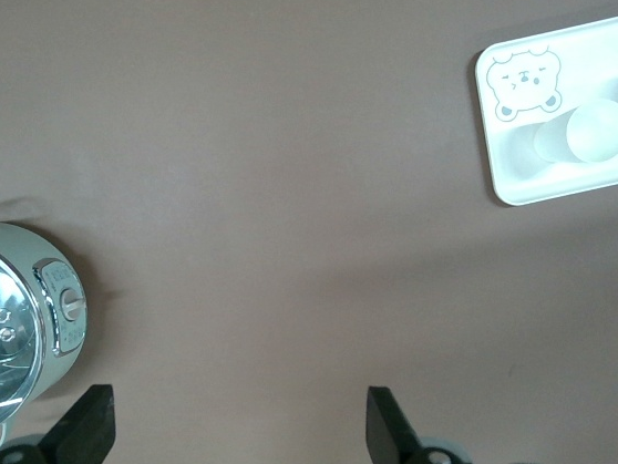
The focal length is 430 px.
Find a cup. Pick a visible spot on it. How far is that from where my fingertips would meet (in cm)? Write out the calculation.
Where the fingertips would meet: pixel (240, 409), depth ~ 16.4 cm
Cup: pixel (582, 136), depth ~ 50.9 cm
Forward = object depth - fingertip depth = 50.9 - 16.4 = 34.5 cm
Right of the fingertips ~ 38.7 cm
Down from the fingertips ~ -19.5 cm
Straight-line distance = sqrt(forward**2 + right**2 + down**2) = sqrt(34.5**2 + 38.7**2 + (-19.5)**2) = 55.4 cm
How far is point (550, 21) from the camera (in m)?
0.582
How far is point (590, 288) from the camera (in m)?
0.618
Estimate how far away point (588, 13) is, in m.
0.581
